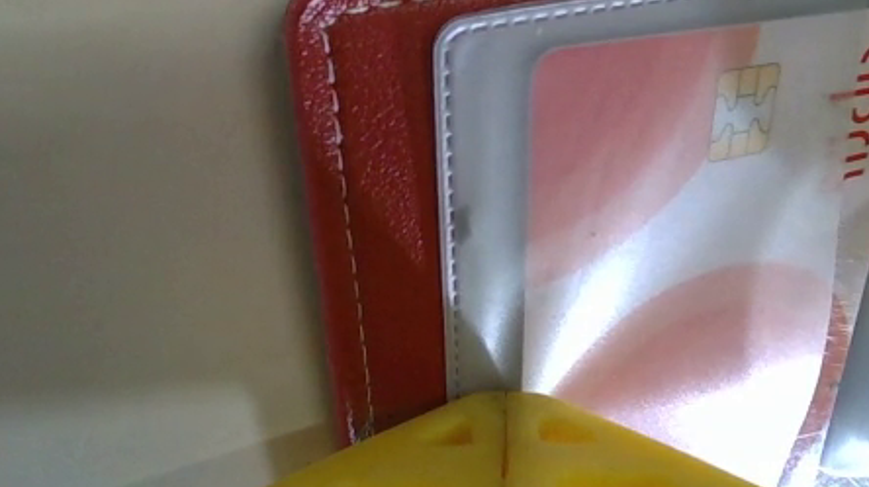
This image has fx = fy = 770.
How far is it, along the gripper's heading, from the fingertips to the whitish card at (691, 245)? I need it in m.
0.012 m
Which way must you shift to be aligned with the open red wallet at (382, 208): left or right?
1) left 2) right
1
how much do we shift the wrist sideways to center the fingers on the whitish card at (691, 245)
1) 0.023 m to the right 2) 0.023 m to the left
1
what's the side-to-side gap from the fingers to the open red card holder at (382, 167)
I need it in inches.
0.5 in to the left
